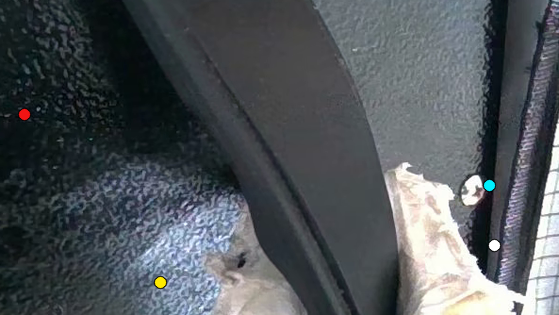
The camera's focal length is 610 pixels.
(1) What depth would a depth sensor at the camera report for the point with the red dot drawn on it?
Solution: 23.7 cm
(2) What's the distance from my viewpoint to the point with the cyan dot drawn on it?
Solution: 37.7 cm
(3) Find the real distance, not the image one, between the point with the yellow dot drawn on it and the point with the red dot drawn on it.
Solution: 9.7 cm
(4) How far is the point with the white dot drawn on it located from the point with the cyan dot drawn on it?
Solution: 3.8 cm
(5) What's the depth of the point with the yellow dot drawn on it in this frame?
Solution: 28.2 cm
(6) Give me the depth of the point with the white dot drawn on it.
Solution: 37.1 cm
